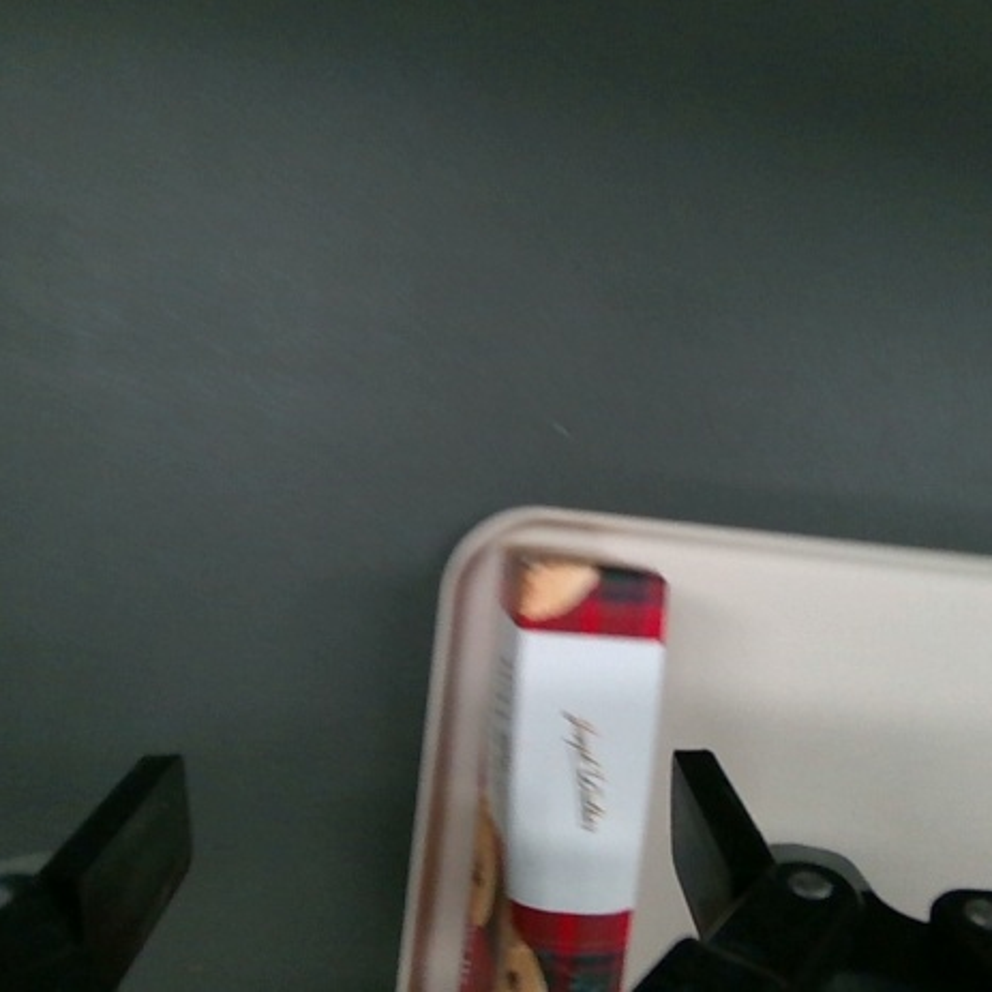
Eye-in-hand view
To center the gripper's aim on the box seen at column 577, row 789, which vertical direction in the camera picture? down
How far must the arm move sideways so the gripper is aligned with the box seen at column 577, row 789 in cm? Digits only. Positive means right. 3.8
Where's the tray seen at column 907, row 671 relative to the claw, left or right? right
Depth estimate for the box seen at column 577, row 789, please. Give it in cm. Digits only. 22.8
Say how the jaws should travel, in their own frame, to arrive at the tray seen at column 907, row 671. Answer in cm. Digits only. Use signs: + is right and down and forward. [16.4, 3.4, 12.6]
